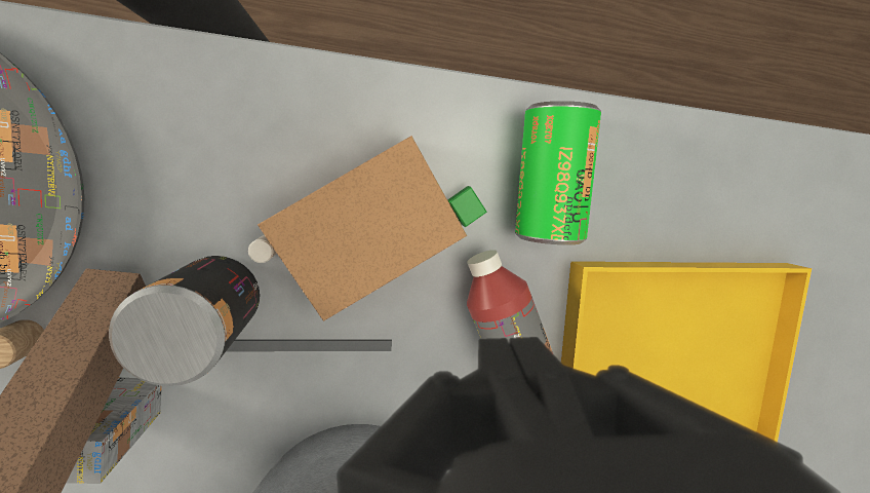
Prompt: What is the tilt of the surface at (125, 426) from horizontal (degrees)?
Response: 90°

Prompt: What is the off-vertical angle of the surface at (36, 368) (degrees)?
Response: 38°

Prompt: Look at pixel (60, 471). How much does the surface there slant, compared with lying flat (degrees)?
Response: 90°

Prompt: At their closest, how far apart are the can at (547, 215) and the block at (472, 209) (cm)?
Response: 2.8 centimeters

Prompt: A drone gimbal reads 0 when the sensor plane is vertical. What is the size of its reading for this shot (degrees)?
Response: 76°

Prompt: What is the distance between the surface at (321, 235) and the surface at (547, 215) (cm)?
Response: 19.3 centimeters

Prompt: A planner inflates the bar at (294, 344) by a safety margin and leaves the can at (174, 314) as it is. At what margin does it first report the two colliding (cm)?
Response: 0.9 centimeters

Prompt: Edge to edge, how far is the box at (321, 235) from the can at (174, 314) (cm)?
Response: 4.5 centimeters

